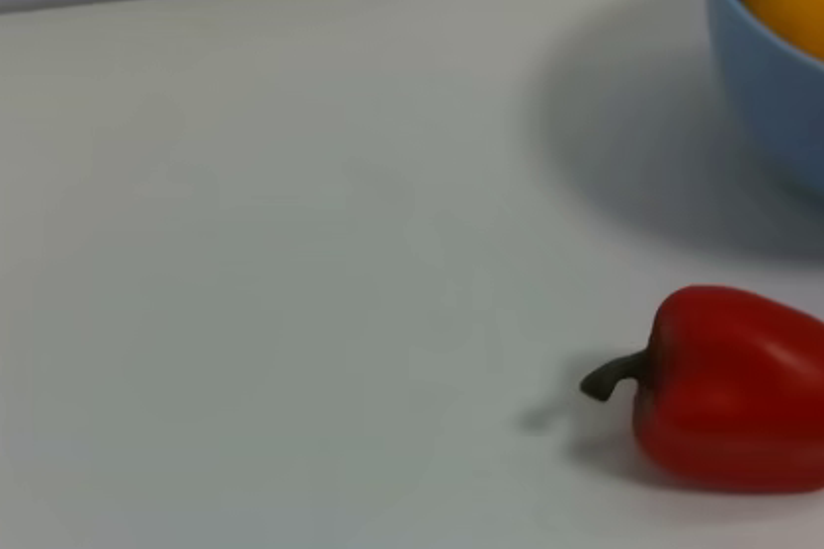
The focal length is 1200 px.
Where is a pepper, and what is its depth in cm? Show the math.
Position in the image: (755, 395)
Endpoints: (689, 482), (778, 305)
Span in the image = sqrt((778 - 689)^2 + (482 - 305)^2) = 198 px
True span ≈ 7.1 cm
Distance = focal length * true span / span in the image = 1200 * 7.1 / 198 = 43.0 cm
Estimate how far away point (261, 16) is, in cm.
68.1
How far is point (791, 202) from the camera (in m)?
0.558
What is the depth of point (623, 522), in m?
0.450
